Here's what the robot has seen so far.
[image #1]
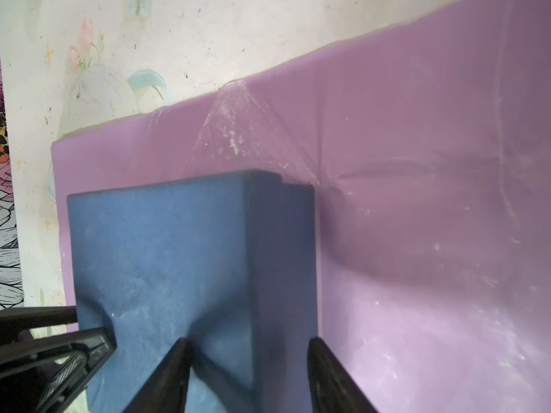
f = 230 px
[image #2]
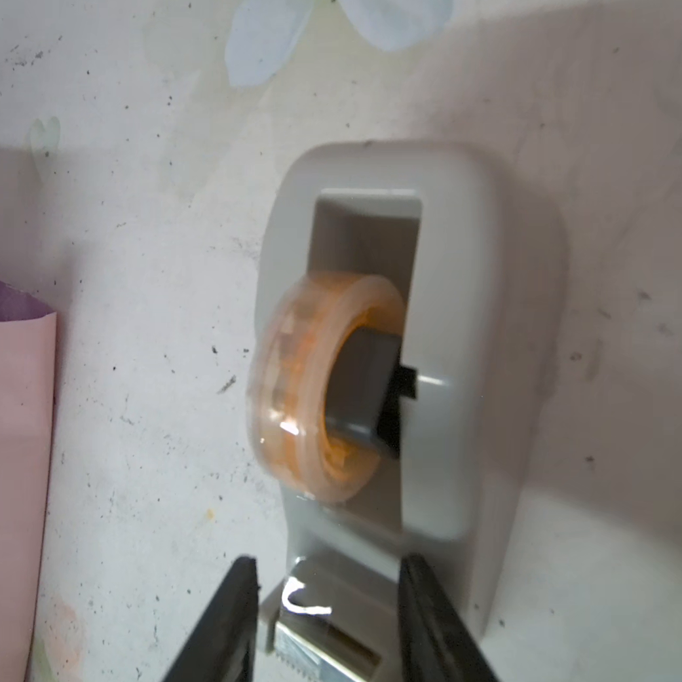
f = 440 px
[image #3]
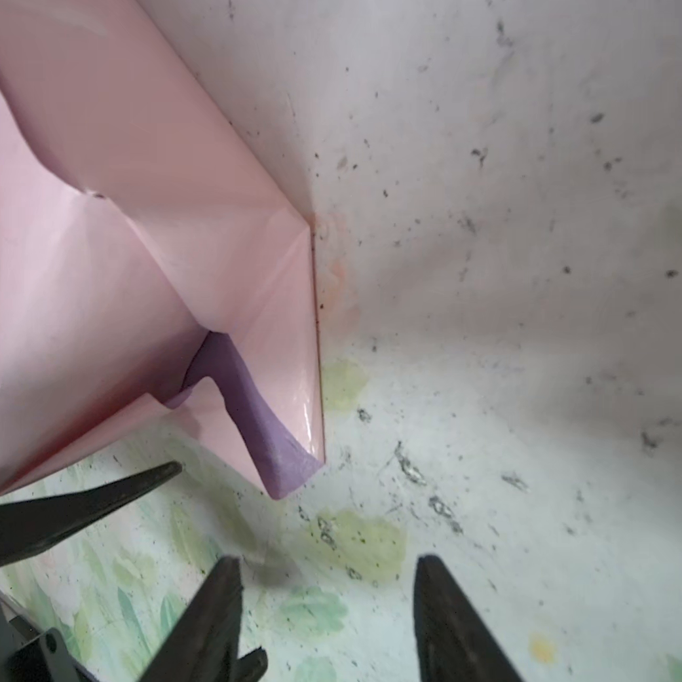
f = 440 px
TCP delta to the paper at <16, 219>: Left 3.2 inches; up 2.3 inches; forward 2.2 inches
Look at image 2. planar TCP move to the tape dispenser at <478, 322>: Right 1.0 inches; up 2.2 inches
